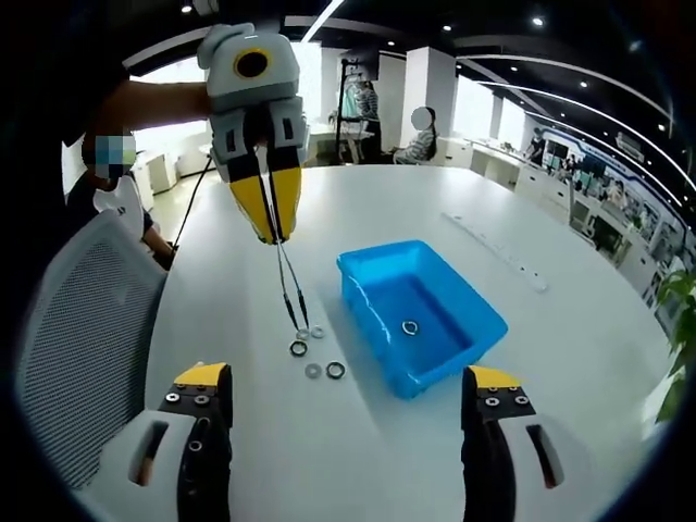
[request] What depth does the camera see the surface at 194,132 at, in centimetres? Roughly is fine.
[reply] 301 centimetres
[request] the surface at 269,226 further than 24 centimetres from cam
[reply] no
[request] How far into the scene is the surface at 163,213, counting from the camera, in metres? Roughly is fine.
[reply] 2.19 metres
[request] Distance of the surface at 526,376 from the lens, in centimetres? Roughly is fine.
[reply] 18 centimetres
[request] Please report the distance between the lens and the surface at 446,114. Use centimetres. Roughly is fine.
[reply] 340 centimetres
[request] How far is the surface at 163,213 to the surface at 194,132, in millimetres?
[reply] 2058 millimetres
